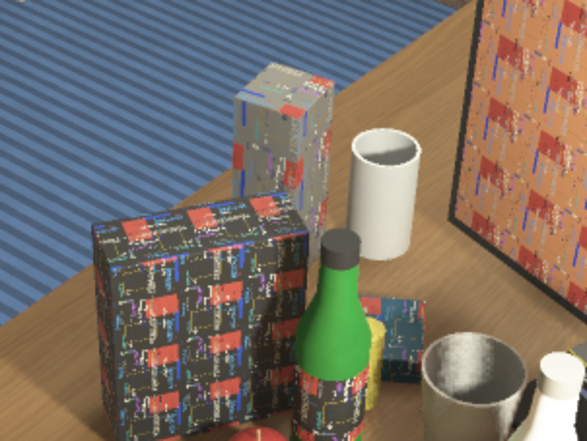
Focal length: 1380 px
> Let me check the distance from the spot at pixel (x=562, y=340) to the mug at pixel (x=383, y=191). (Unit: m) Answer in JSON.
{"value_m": 0.22}
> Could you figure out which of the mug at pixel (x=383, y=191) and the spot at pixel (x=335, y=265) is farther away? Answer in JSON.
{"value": "mug at pixel (x=383, y=191)"}
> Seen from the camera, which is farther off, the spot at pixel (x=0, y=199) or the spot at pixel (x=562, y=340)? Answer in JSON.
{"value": "spot at pixel (x=0, y=199)"}
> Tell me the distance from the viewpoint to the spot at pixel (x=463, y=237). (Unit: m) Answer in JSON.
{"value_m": 1.41}
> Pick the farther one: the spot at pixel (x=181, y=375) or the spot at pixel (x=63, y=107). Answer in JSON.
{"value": "spot at pixel (x=63, y=107)"}
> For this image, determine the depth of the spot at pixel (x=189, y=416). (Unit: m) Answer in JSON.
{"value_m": 1.16}
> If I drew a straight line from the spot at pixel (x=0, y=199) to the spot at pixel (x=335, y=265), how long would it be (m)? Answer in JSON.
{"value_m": 1.60}
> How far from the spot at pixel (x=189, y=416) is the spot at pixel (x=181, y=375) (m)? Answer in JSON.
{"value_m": 0.05}
